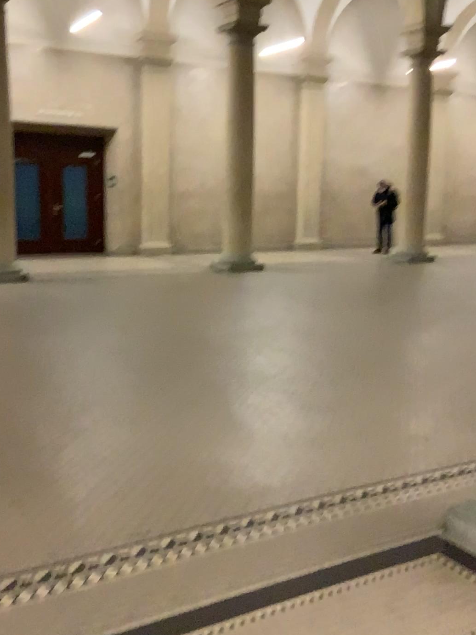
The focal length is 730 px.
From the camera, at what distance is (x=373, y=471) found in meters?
3.67

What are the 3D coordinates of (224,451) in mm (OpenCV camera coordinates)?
(-68, 704, 3908)

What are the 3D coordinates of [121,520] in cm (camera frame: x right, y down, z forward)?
(-49, 85, 310)

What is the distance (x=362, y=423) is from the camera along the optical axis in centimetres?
435

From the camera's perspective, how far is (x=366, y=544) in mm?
2946

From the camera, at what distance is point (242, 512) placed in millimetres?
3193

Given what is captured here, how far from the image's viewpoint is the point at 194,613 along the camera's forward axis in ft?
8.00

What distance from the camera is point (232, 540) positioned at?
9.67ft

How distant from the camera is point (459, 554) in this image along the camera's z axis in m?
2.89

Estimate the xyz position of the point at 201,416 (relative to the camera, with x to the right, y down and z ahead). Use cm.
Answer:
(-22, 60, 444)

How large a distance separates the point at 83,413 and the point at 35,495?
1.14 meters

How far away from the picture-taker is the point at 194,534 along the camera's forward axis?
2.99 m

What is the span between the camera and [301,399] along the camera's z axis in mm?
4783
